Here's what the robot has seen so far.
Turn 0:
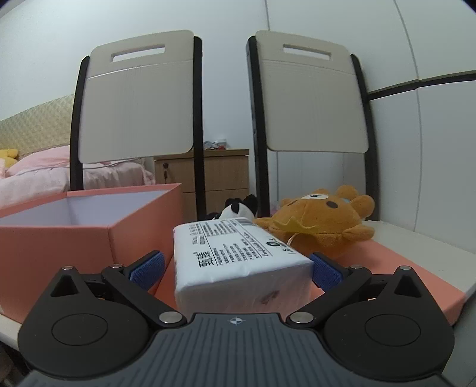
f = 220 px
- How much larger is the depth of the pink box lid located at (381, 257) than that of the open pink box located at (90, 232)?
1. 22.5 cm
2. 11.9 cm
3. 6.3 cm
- 2
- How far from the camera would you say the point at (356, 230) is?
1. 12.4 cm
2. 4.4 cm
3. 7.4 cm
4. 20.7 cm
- 4
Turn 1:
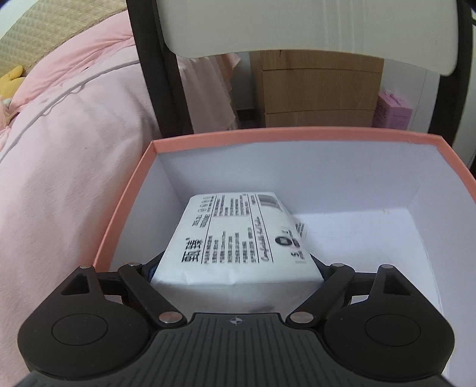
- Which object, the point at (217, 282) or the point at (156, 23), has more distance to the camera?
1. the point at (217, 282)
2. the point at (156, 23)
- 2
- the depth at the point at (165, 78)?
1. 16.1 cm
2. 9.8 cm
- 1
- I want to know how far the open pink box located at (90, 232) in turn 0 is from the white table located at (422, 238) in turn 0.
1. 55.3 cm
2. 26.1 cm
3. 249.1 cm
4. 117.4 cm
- 1
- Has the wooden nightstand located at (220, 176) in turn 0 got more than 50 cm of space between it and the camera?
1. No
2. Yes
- 2
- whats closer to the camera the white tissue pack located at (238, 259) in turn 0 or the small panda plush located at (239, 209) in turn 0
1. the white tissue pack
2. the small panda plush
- 1
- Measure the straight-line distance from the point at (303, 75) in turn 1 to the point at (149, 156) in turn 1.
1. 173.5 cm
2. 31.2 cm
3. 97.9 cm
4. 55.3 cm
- 4
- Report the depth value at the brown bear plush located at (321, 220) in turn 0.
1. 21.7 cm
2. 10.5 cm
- 1
